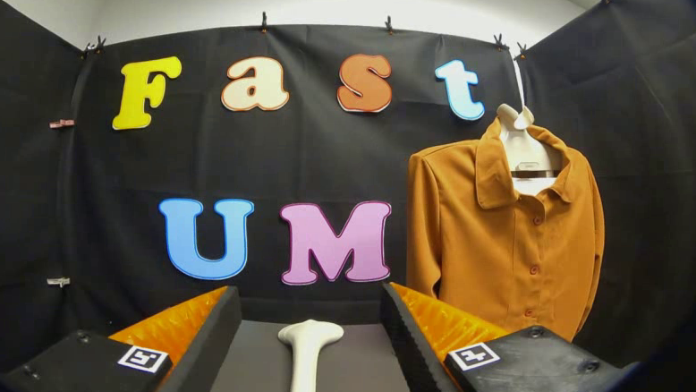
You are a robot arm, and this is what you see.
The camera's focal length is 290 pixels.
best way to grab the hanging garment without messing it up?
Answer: Pinch the fabric gently, don't yank
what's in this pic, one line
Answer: A gripper camera view of an orange-brown button-up shirt hanging in front of a black cloth backdrop with colourful letters on it.
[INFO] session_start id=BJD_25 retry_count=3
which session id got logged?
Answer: BJD_25
Is the orange button-up shirt at (508, 235) less than 7 in from the camera?
Answer: Nope
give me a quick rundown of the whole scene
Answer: Black cloth is clipped up around the work area, with coloured letters reading "Fast" and "UM" on the back. An orange-brown buttoned shirt hangs on the right from a white support. At the bottom are the gripper's orange and black fingers with square markers, and a white rounded piece between them.
